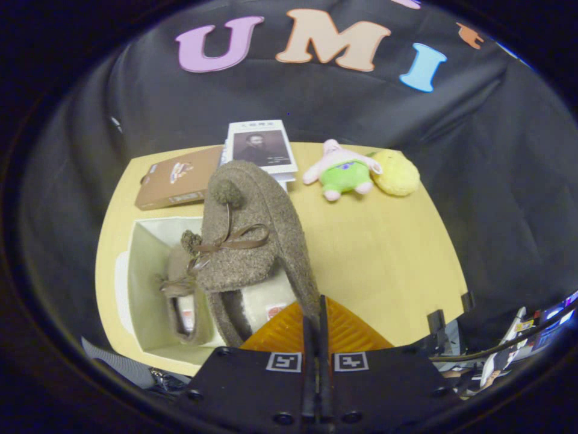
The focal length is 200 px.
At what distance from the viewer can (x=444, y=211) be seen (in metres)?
0.889

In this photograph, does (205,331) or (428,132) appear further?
(428,132)

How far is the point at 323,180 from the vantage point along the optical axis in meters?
0.527

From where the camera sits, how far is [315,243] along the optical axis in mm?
477

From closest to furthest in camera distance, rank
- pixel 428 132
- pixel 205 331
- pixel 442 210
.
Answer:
pixel 205 331
pixel 428 132
pixel 442 210

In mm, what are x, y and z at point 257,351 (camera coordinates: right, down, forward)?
(-17, 69, 69)

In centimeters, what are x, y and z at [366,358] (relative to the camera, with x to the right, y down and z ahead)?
(2.9, 6.7, 5.6)

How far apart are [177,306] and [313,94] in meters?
0.868

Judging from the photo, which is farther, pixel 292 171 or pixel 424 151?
pixel 424 151

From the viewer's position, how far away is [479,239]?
2.136ft

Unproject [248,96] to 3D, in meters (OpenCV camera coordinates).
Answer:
(-0.177, -0.527, 0.616)

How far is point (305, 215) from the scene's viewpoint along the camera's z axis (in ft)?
1.703

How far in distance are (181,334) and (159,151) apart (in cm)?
89.1

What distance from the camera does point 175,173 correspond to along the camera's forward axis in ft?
1.610

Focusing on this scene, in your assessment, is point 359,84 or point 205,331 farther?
point 359,84

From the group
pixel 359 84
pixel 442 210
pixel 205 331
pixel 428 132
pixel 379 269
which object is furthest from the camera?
pixel 442 210

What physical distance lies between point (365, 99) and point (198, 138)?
0.733 meters

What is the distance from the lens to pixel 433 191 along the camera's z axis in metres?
0.951

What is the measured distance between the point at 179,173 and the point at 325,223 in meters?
0.439

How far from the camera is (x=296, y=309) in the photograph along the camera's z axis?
0.397 feet

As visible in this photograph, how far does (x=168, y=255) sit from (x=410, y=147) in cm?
113.5

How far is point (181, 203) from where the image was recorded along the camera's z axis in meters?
0.506

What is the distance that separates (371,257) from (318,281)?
158 millimetres
